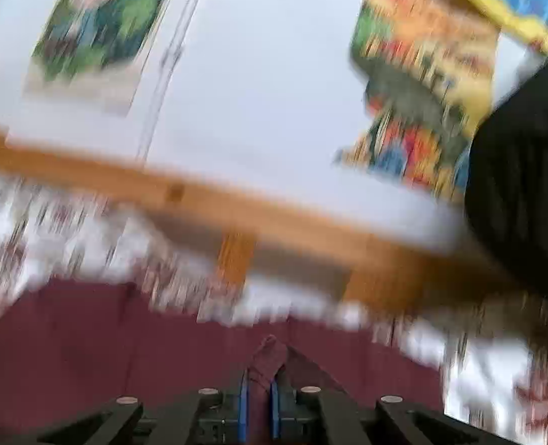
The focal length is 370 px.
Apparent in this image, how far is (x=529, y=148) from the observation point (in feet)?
0.940

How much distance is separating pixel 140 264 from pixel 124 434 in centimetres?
43.9

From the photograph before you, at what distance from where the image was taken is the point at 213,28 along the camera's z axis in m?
0.573

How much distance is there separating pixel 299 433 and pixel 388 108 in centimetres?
57.8

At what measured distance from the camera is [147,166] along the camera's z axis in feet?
1.737

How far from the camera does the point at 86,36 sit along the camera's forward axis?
0.570m

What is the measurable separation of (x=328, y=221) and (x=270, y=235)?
0.083 m

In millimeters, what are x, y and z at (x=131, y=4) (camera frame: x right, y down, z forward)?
(-249, -415, 565)

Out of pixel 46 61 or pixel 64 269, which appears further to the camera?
pixel 46 61

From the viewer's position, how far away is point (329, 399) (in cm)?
8.7

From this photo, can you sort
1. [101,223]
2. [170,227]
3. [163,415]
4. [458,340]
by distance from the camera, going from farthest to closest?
[170,227] → [101,223] → [458,340] → [163,415]

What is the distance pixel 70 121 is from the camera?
0.586 metres

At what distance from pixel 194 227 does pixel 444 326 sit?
0.375 metres

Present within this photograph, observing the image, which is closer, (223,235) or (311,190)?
(223,235)

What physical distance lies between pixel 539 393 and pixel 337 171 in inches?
16.88

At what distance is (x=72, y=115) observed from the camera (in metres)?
0.585

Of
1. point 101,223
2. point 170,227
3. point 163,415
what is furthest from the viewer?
point 170,227

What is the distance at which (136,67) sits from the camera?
57.8 centimetres

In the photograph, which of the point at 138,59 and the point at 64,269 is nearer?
the point at 64,269

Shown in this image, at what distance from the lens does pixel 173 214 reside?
53.7cm

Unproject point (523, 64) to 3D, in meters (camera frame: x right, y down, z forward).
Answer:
(0.472, -0.325, 0.548)

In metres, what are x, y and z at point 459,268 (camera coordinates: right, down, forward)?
(0.287, 0.062, 0.520)

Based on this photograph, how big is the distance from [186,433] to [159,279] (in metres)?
0.434
